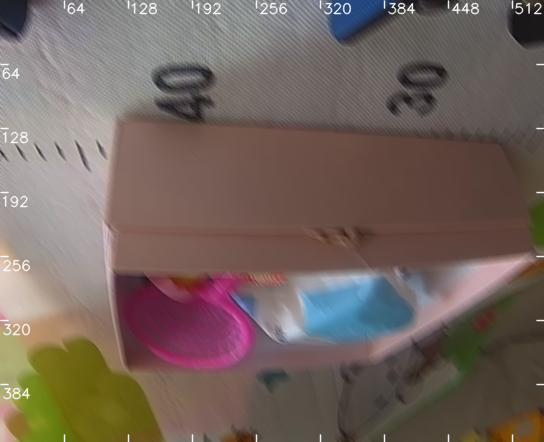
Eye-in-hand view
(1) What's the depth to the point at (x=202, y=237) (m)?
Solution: 0.16
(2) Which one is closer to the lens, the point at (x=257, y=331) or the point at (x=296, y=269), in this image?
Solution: point at (x=296, y=269)
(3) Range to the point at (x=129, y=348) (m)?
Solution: 0.31
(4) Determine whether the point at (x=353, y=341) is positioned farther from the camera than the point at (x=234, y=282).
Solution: yes
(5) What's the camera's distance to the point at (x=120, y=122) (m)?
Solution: 0.17
